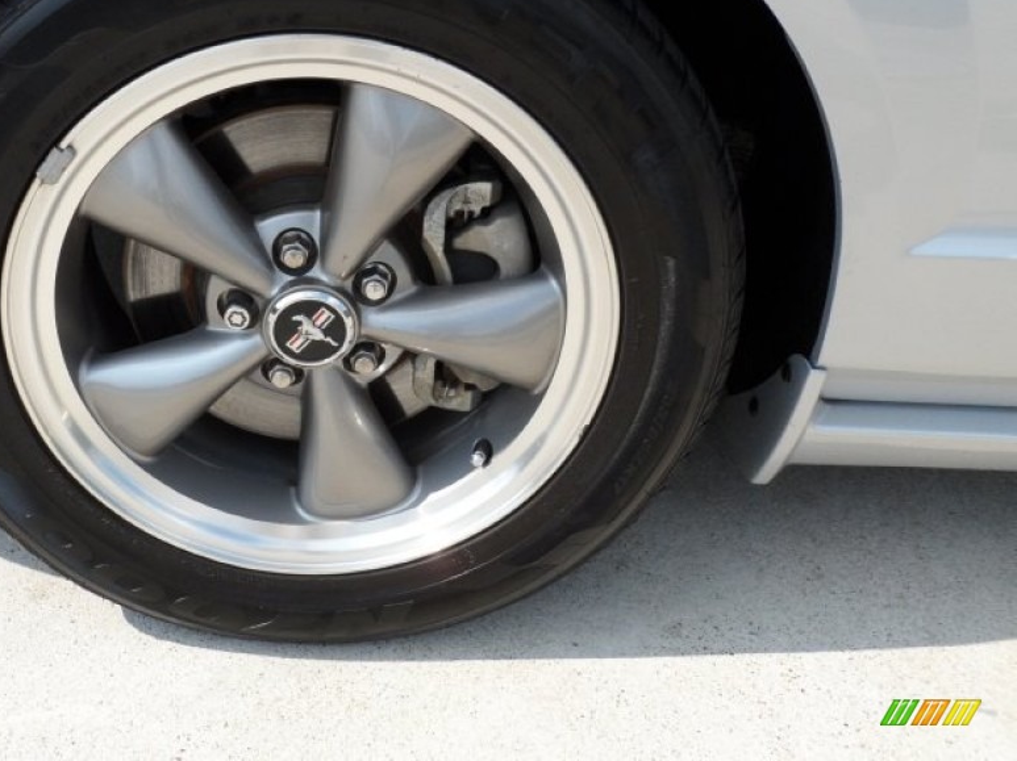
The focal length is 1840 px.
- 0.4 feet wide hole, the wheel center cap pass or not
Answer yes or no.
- yes
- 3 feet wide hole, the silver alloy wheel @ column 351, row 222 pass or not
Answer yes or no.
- yes
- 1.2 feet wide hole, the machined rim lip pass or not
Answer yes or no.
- no
